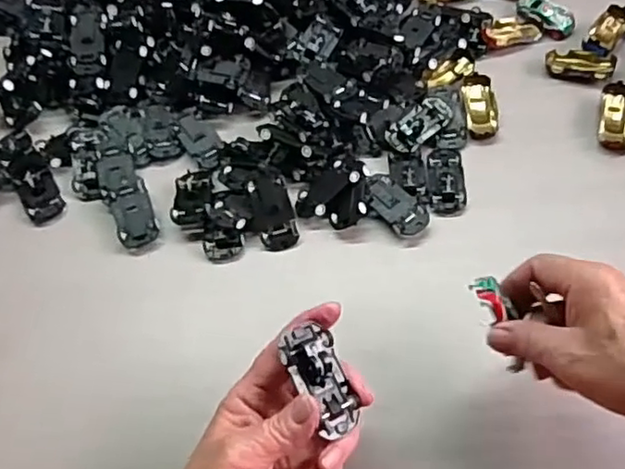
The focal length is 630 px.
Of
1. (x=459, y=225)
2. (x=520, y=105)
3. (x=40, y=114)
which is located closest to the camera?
(x=459, y=225)

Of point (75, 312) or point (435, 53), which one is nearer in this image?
point (75, 312)

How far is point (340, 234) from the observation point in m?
0.509

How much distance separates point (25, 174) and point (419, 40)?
368 mm

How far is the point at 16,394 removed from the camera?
50.1 cm

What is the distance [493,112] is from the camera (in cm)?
54.7

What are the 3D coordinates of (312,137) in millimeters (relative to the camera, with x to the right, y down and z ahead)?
(3, -82, 537)

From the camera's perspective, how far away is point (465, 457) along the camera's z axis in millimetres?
424

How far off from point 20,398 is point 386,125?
352mm

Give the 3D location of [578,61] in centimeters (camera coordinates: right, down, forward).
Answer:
(24.9, -16.2, 56.2)

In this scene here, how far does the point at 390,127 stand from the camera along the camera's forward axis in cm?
54.2

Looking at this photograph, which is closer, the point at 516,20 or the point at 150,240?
the point at 150,240

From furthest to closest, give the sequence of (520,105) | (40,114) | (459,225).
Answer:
(40,114)
(520,105)
(459,225)

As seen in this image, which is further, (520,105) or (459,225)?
(520,105)

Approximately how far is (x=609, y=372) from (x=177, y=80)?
449 millimetres

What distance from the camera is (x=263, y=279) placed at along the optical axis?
1.640ft

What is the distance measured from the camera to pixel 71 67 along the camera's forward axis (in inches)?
23.85

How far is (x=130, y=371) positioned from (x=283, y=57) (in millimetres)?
307

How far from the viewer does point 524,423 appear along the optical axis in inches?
16.62

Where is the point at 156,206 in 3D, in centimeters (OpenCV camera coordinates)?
(-12.2, -2.2, 53.6)

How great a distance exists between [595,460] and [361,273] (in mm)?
215

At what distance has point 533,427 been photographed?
420 millimetres

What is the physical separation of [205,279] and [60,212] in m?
0.145
